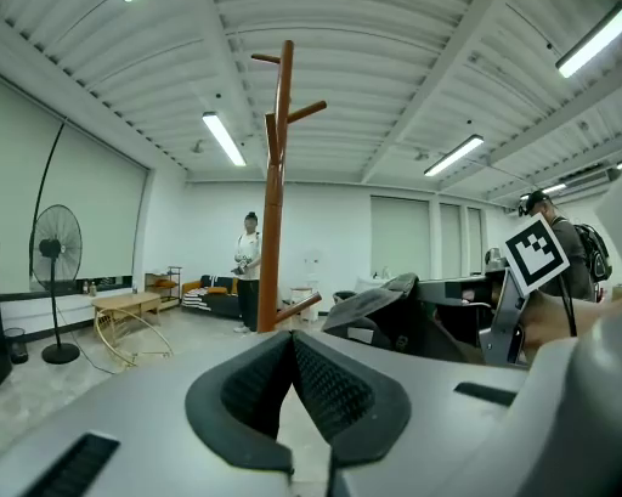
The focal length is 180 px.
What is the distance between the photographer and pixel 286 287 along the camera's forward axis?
14.994 feet

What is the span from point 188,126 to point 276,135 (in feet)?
12.29

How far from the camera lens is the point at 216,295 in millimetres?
3942

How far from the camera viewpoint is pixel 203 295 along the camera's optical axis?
3.85m

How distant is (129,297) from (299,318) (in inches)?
140.33

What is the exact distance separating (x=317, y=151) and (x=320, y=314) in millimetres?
3888

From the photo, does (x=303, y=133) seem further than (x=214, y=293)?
No

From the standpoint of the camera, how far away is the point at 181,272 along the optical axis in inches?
176.48

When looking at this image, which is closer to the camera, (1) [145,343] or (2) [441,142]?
(1) [145,343]

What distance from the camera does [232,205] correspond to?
15.255 feet

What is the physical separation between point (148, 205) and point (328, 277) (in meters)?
4.74

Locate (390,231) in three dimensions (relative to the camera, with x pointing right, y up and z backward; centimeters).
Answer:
(217.3, 45.3, -484.3)

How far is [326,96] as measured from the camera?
2.20 metres

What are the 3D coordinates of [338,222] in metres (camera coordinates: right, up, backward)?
(0.707, 0.655, -4.690)

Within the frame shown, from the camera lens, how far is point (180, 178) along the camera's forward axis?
4183 millimetres

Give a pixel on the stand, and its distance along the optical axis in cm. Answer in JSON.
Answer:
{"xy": [275, 175], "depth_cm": 36.7}

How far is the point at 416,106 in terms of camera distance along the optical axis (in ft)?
6.66
